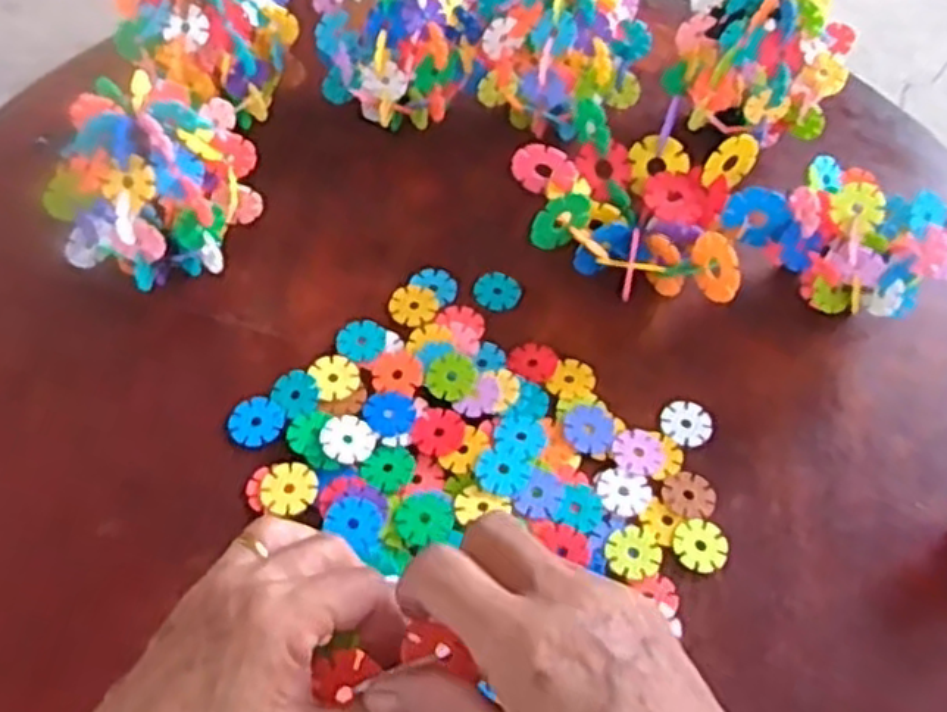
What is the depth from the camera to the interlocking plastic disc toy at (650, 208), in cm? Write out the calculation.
Opposite edges: (511, 157), (758, 157)
Physical size across the line of sight ≈ 16.7 cm
Size in pixels = 758 - 511 = 247 px
Focal length ≈ 960 px
Depth = focal length × physical size / size in pixels = 960 × 16.7 / 247 = 64.9 cm
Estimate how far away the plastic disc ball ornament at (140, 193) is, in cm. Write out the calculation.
Opposite edges: (143, 68), (143, 291)
Physical size across the line of sight ≈ 13.8 cm
Size in pixels = 291 - 68 = 223 px
Depth = focal length × physical size / size in pixels = 960 × 13.8 / 223 = 59.4 cm
